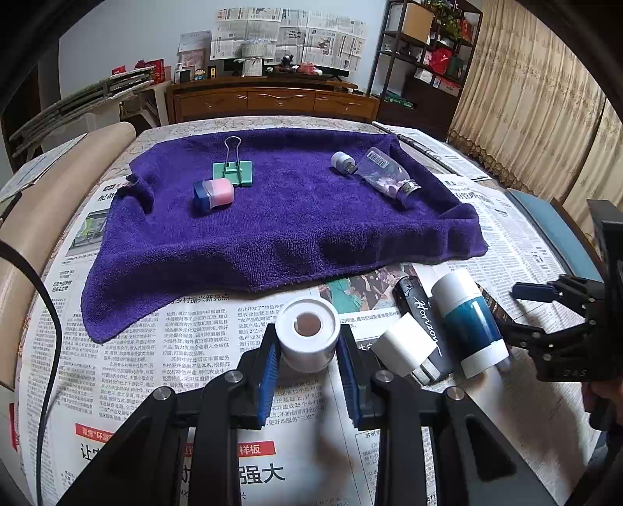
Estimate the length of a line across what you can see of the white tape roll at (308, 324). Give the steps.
True size ≈ 2.6 cm
Edge pixels: (276, 327), (336, 341)
Size in the image = sqrt((336 - 276)^2 + (341 - 327)^2) = 62 px
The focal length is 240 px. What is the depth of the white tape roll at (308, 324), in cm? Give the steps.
Depth = focal length * true size / size in the image = 240 * 2.6 / 62 = 10.1 cm
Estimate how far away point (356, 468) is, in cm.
9.4
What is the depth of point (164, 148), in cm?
22.6
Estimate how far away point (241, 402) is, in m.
0.069
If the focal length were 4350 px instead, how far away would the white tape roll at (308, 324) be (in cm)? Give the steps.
Depth = focal length * true size / size in the image = 4350 * 2.6 / 62 = 182.4 cm
